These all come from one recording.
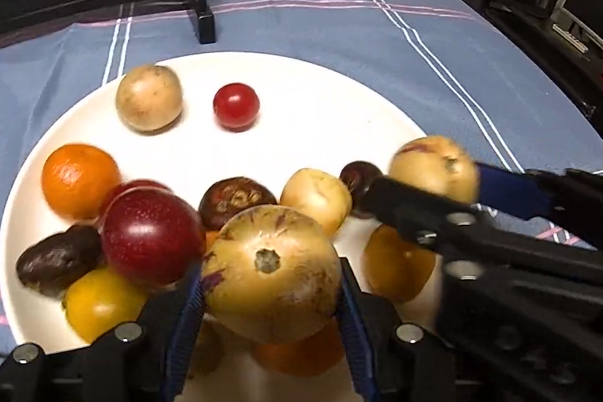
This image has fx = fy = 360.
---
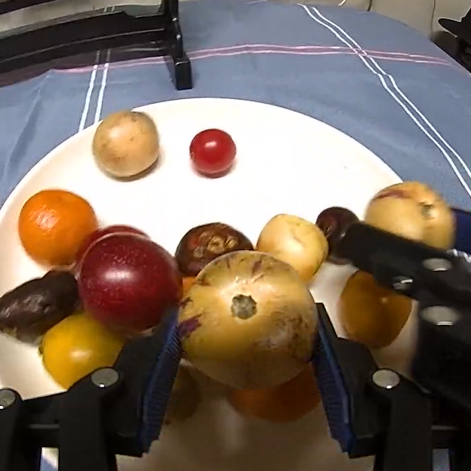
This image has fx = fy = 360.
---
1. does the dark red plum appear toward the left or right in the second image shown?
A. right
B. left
B.
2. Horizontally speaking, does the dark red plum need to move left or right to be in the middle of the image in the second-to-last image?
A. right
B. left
A.
